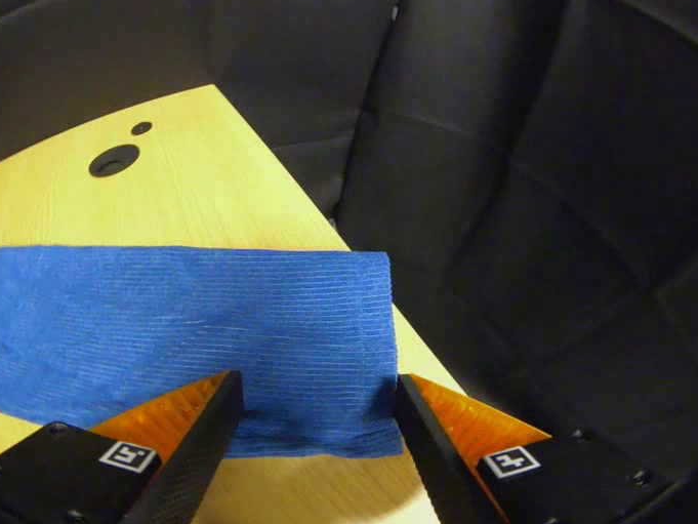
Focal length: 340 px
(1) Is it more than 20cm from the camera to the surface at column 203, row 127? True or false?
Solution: true
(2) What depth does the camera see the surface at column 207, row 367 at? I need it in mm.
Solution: 140mm
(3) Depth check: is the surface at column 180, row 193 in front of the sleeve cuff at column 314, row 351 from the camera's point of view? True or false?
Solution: false
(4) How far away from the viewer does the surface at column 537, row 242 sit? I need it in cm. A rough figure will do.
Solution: 43cm
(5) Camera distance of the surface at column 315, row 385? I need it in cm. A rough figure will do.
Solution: 14cm
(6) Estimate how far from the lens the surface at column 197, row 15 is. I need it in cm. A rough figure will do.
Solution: 25cm
